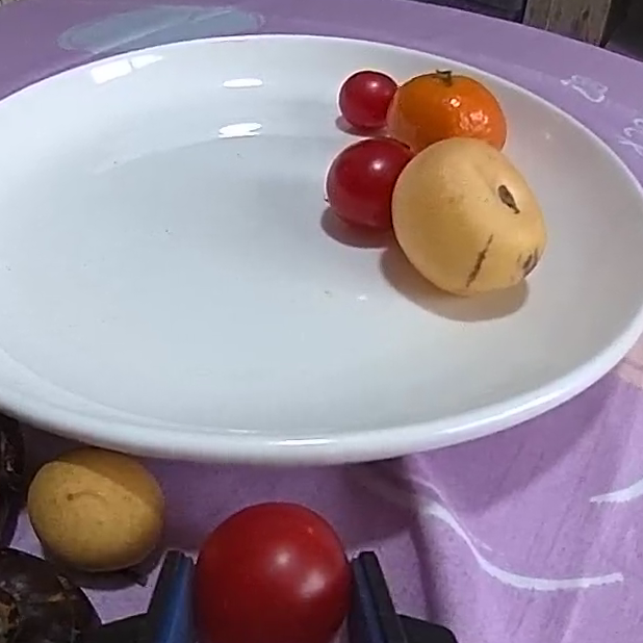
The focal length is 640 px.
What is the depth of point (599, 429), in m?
0.17
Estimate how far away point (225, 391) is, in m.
0.16
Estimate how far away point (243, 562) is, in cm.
11.1
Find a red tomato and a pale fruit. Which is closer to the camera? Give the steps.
Red tomato: pixel (268, 601), depth ≈ 10.9 cm
Pale fruit: pixel (465, 211), depth ≈ 16.2 cm
Compare the depths: 10.9 < 16.2
Closer to the camera: red tomato
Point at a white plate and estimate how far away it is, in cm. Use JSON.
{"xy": [119, 258], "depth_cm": 20.5}
